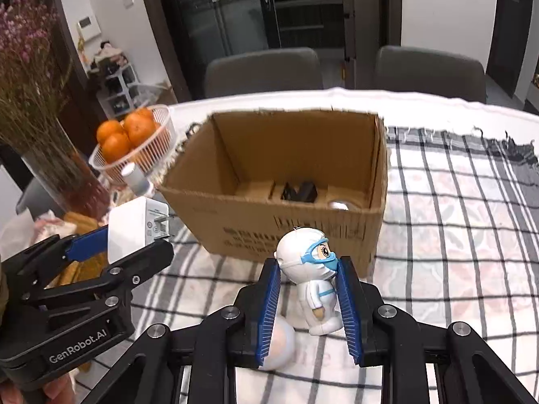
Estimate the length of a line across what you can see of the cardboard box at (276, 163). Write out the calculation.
Real span: about 19.0 cm
Edges: (263, 260), (284, 111)
Span in the image = sqrt((284 - 263)^2 + (260 - 111)^2) = 150 px
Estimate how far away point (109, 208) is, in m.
0.448
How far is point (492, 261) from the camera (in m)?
0.287
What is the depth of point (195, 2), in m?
1.115
